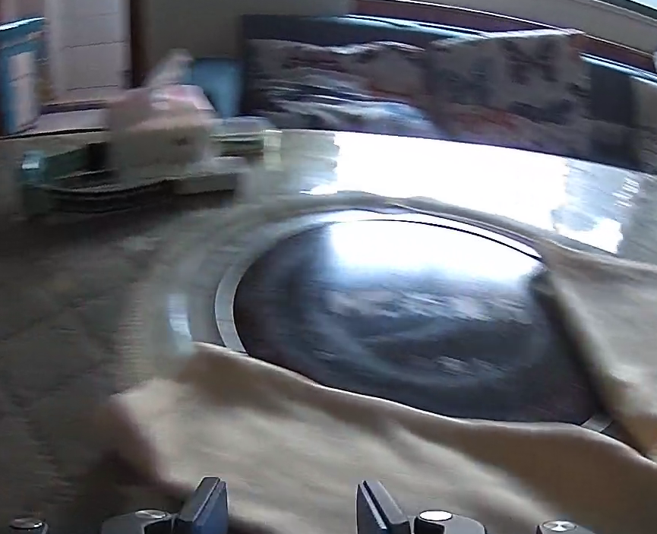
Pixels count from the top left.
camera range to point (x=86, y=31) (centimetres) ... 327.1
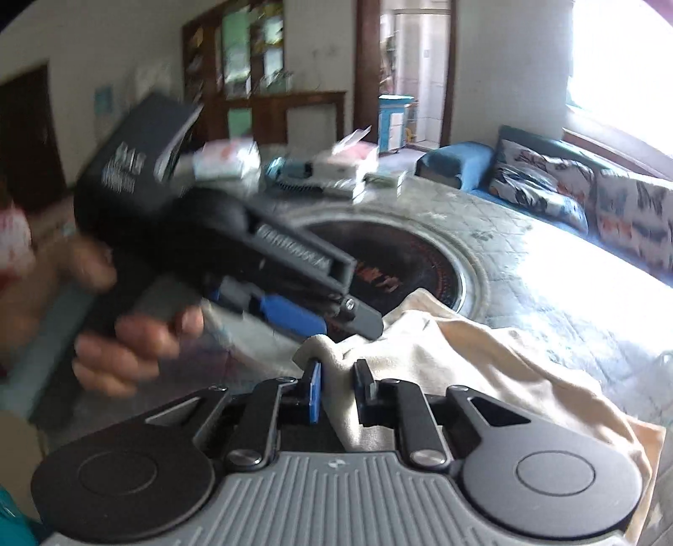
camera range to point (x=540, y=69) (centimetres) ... 118.3
